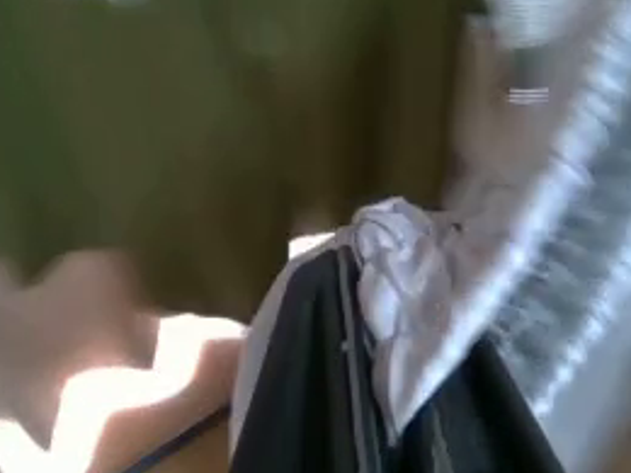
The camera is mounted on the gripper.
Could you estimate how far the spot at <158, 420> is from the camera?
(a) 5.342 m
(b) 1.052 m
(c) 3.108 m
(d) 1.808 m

b

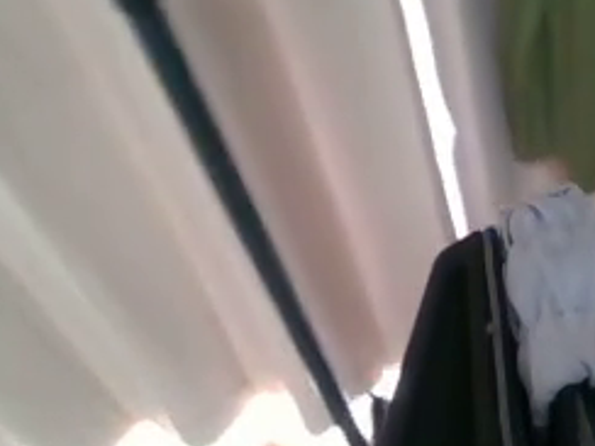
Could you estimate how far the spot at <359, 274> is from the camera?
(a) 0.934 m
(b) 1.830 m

a

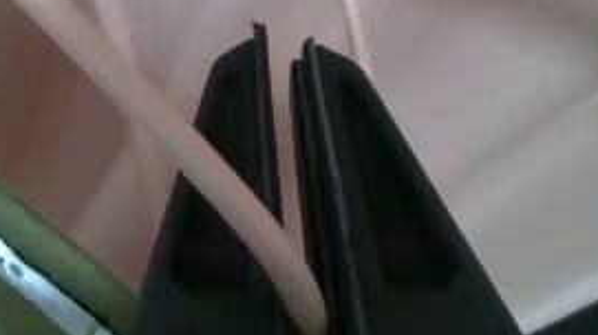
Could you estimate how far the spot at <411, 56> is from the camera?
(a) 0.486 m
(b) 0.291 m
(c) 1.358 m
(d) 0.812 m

a

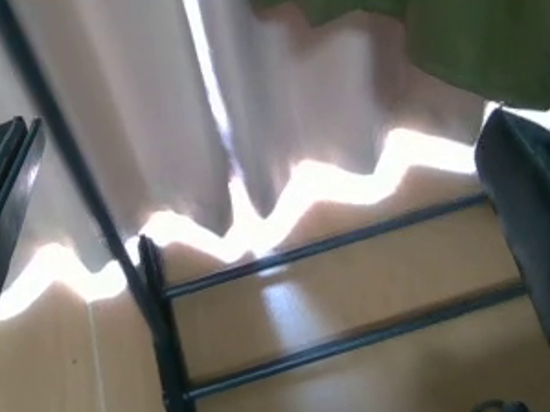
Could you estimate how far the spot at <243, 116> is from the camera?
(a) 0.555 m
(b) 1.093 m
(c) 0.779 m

c

